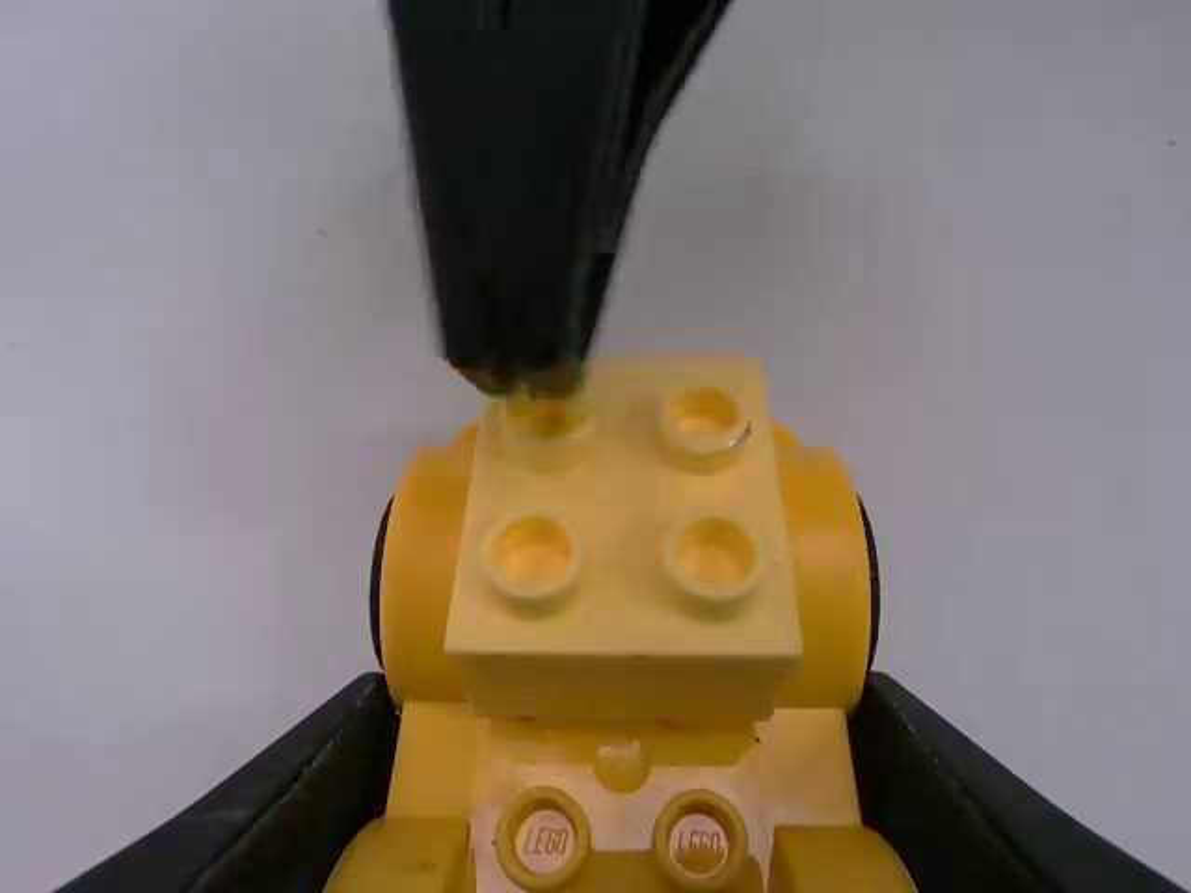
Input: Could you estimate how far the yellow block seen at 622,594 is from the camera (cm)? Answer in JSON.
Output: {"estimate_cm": 6.9}
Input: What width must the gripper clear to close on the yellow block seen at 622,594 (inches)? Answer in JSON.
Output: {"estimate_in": 1.3}
